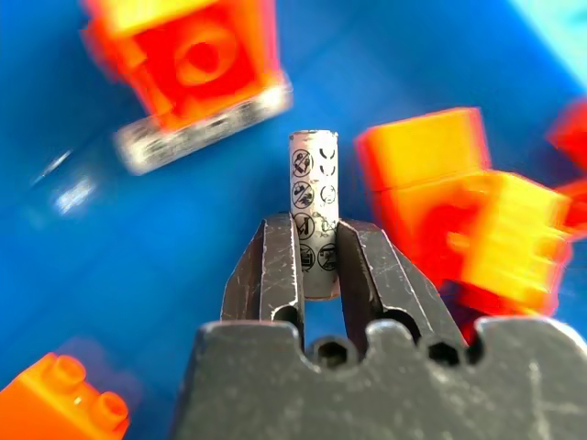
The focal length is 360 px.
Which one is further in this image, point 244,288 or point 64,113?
point 64,113

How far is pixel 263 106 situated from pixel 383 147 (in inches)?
1.54

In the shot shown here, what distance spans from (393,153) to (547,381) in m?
0.07

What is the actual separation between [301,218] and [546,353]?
0.208 ft

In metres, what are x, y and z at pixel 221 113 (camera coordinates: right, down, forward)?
(-0.020, -0.032, 0.110)

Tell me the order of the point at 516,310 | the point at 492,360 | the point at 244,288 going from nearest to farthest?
the point at 492,360
the point at 244,288
the point at 516,310

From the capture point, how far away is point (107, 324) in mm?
117

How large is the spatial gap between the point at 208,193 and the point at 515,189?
0.297 ft

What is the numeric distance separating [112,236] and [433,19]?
0.424 ft

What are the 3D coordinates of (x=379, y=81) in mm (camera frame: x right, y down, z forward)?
(31, -47, 123)

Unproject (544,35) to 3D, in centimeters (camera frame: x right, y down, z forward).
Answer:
(8.3, -6.0, 11.6)

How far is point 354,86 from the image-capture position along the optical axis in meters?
0.12

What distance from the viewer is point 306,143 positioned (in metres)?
0.10

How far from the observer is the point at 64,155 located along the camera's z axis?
11.6cm

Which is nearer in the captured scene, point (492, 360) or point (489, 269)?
point (492, 360)

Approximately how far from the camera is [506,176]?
0.10m

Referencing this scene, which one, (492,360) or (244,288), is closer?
(492,360)

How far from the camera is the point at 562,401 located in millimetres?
44

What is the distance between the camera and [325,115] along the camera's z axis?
123 mm

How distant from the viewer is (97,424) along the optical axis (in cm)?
9.7

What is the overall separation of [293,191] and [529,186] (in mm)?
64

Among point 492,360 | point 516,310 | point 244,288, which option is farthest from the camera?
point 516,310

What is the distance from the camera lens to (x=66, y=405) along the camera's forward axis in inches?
3.72
